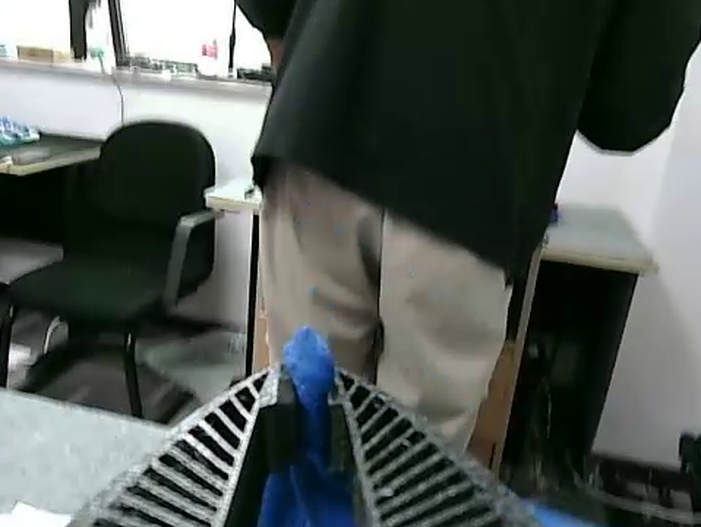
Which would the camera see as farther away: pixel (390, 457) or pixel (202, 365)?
pixel (202, 365)
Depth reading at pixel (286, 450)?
11.7 centimeters
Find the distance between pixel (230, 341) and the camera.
214.1 centimeters
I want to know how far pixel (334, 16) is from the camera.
62.8 centimeters
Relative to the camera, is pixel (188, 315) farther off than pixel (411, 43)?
yes
